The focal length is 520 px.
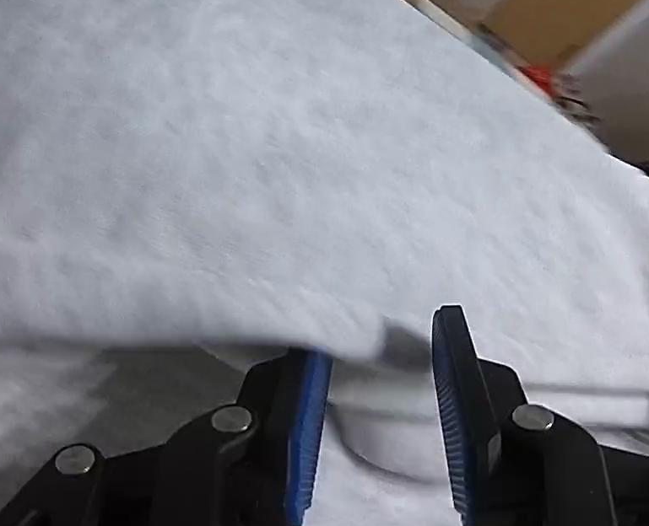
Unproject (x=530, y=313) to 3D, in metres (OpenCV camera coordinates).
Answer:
(0.077, 0.020, 0.186)

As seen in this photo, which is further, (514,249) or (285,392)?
(514,249)

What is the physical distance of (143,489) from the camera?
75mm

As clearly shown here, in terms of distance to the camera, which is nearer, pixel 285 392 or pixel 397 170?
pixel 285 392

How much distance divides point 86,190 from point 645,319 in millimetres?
281

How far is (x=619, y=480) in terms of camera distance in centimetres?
7.0

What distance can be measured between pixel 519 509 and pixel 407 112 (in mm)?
152

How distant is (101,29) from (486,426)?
12.8 centimetres

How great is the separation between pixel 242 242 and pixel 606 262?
215mm

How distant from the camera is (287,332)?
11.0 centimetres

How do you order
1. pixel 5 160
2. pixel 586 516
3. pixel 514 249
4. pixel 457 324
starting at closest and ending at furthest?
pixel 586 516
pixel 5 160
pixel 457 324
pixel 514 249

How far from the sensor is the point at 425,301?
149 mm

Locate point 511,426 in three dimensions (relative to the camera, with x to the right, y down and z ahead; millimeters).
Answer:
(30, 28, 80)

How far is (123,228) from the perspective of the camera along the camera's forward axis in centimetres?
10.3

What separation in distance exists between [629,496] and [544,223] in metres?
0.175

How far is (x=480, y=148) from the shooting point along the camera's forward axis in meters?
0.214

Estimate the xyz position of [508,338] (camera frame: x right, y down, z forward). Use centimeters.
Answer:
(6.2, 2.7, 16.9)

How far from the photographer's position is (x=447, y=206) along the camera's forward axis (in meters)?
0.182

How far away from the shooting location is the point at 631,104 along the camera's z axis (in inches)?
67.66

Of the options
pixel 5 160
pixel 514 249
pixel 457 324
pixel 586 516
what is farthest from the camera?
pixel 514 249

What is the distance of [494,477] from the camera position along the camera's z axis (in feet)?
0.248

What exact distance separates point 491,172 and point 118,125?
156 millimetres

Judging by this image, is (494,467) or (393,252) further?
(393,252)
